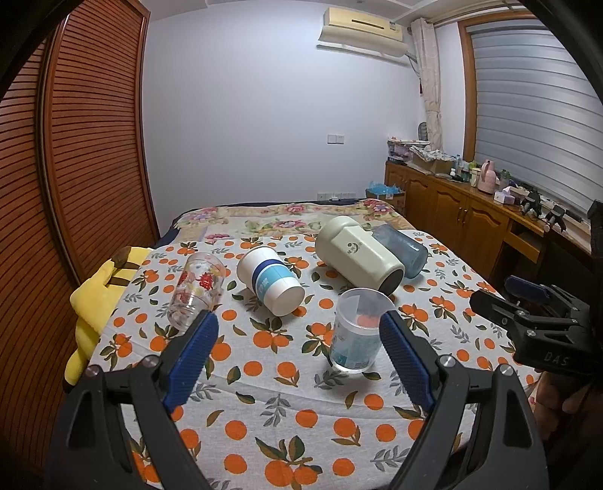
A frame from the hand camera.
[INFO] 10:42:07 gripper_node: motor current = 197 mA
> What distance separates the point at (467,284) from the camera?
Close to 0.355 m.
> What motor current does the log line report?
197 mA
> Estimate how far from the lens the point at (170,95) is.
About 1.537 m.
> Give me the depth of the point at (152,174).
Maybe 1.868 m.
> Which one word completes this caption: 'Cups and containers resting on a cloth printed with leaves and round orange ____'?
Fruit
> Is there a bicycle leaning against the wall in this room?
No, there is no bicycle in the room.
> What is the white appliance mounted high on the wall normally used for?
It is normally used to cool or heat the air in a room.
